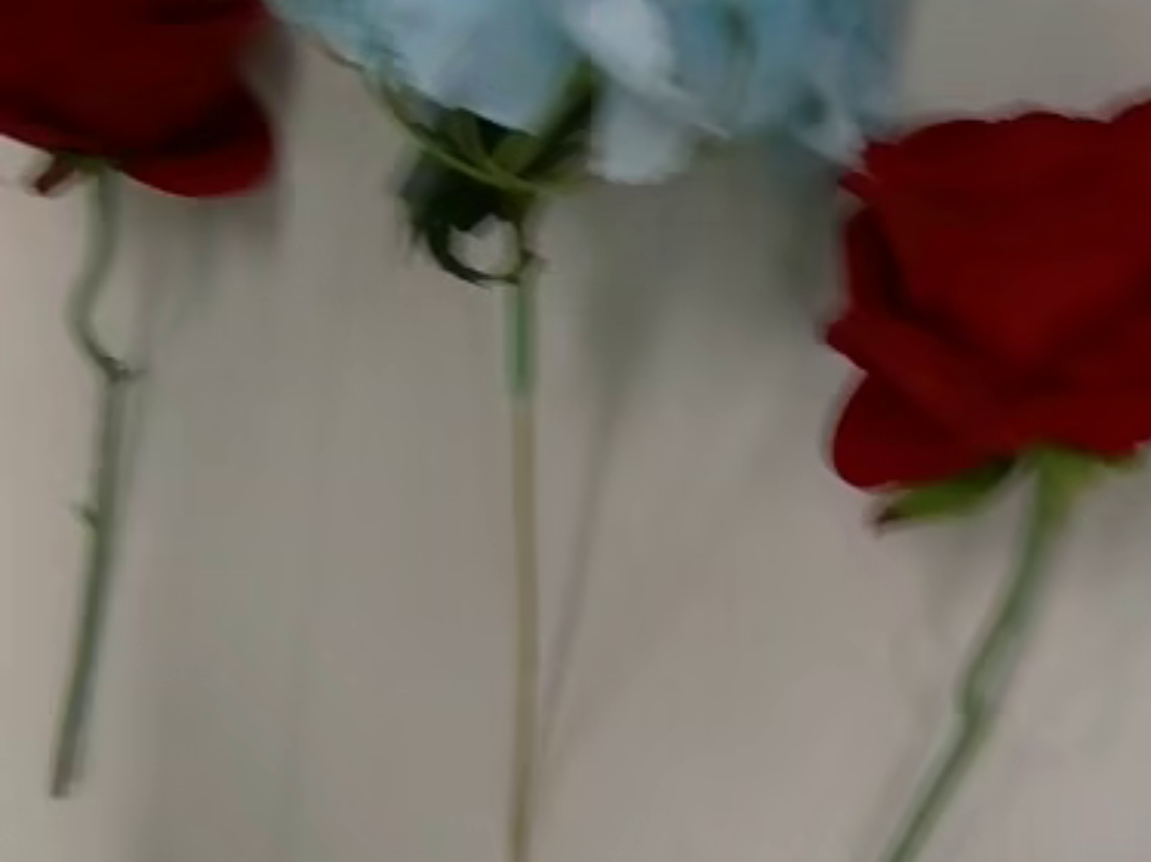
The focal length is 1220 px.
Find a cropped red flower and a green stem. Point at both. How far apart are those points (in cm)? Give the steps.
Cropped red flower: pixel (1140, 272), depth ≈ 19.7 cm
Green stem: pixel (521, 546), depth ≈ 33.7 cm
Offset across the image ≈ 13.7 cm
Depth offset = 33.7 − 19.7 = 14.0 cm
Distance = √(offset across the image² + depth offset²) = √(13.7² + 14.0²) = 19.6 cm
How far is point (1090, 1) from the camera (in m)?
0.237
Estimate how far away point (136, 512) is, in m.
0.410
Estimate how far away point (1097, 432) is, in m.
0.204
